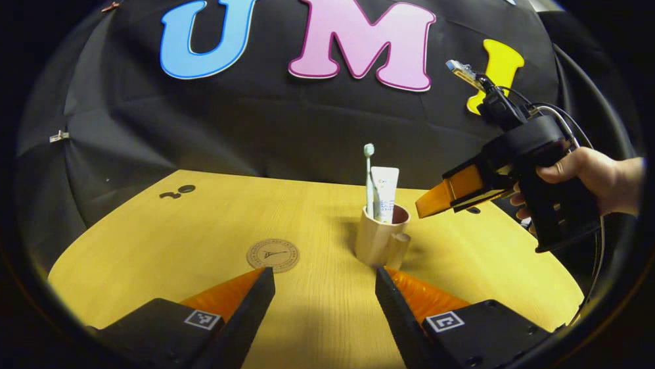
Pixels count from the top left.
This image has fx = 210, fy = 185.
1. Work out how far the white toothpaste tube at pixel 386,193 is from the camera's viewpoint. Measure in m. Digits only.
0.320
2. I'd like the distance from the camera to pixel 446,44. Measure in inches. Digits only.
14.9
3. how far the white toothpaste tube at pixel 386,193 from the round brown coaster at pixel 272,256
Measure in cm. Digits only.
22.2
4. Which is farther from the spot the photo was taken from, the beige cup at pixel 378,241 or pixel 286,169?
pixel 286,169
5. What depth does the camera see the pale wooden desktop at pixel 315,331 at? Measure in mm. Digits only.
198
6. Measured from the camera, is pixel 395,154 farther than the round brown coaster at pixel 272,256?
yes
